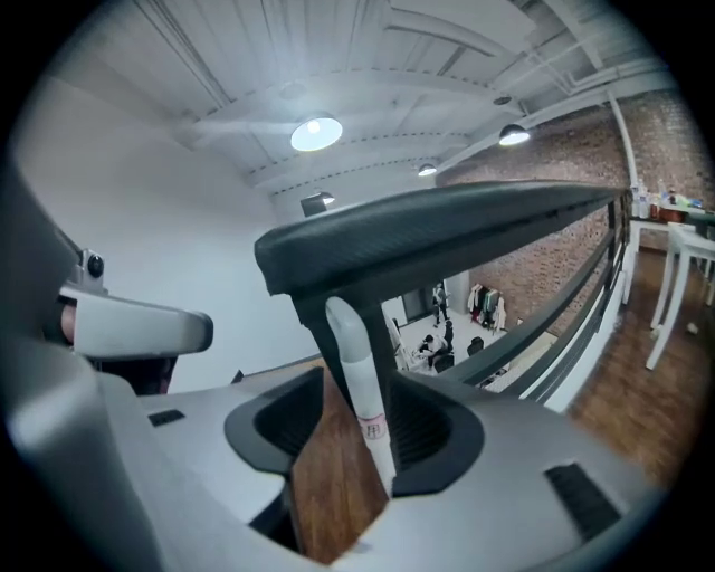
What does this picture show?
A fisheye view from a gripper shows a white, pen-like object between its dark jaws beside a black railing, with people and a rack of clothes on the floor below.

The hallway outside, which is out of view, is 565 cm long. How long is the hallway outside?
The hallway outside is 565 cm long.

Need depth of the point at (239, 375) from the camera. No need to be exact.
Around 5ft

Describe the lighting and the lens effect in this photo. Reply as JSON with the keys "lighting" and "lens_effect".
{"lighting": "bright ceiling lamps", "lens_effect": "fisheye distortion with dark corners"}

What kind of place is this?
It is an indoor space with an upper level that has a wooden floor and overlooks a lower area.

